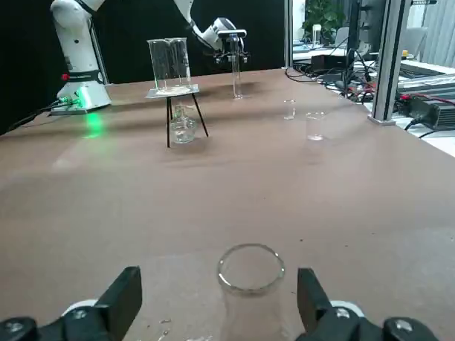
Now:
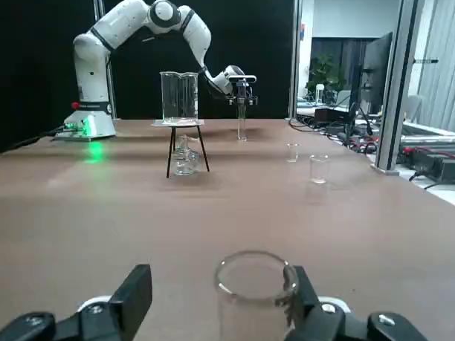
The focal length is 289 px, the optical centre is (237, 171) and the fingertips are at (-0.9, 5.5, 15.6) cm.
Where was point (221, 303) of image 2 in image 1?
[225, 292]
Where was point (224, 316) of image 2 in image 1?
[228, 302]
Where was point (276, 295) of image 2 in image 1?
[273, 281]
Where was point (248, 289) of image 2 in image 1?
[247, 278]
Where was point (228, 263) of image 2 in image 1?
[226, 258]
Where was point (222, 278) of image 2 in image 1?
[223, 271]
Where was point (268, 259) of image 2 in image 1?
[261, 251]
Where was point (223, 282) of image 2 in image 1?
[223, 275]
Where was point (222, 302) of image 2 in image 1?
[225, 292]
